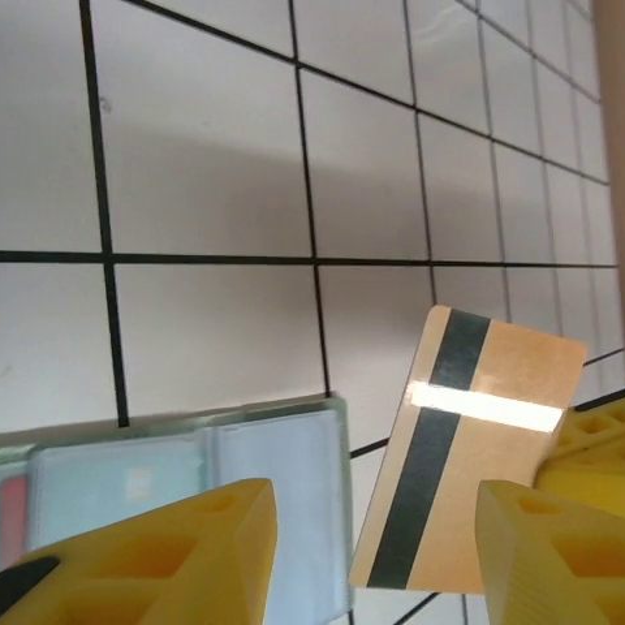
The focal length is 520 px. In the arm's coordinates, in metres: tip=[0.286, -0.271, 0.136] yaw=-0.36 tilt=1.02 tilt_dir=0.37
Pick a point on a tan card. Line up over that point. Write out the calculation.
Tan card: pixel (491, 384)
Where the gripper would land: (100, 453)
Error right in the image ≈ 0.059 m
Error up in the image ≈ 0.021 m
Image right, in the arm's axes = (cos(yaw), sin(yaw)) = (cos(-0.36), sin(-0.36)) = (0.936, -0.352)
Image up, in the arm's axes = (-sin(yaw), cos(yaw)) = (0.352, 0.936)
Move = error right * image right + error up * image up = 0.059 * (0.936, -0.352) + 0.021 * (0.352, 0.936) = (0.063, -0.001) m
New position = tip + move = (0.286, -0.271) + (0.063, -0.001) = (0.349, -0.272) m
Distance to move = sqrt(0.063^2 + (-0.001)^2) = 0.063 m
Lined up already (within 0.02 m)? 0.063 >= 0.02, so no
